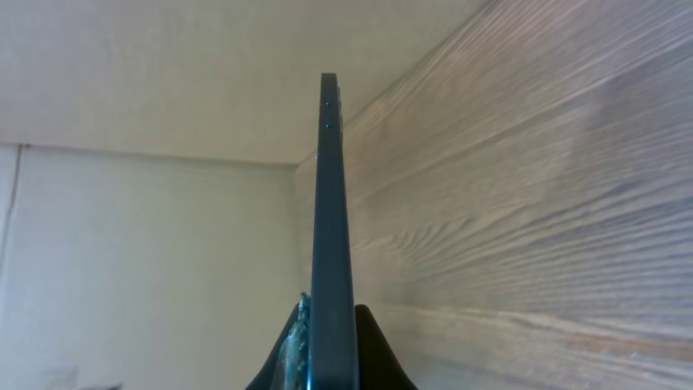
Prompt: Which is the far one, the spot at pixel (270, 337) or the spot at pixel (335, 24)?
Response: spot at pixel (270, 337)

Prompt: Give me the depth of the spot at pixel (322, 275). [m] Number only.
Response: 0.073

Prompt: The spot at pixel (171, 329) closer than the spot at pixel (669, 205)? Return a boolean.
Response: false

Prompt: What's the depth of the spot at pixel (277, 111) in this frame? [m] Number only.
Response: 0.668

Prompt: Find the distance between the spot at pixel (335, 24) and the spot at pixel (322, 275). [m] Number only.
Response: 0.443

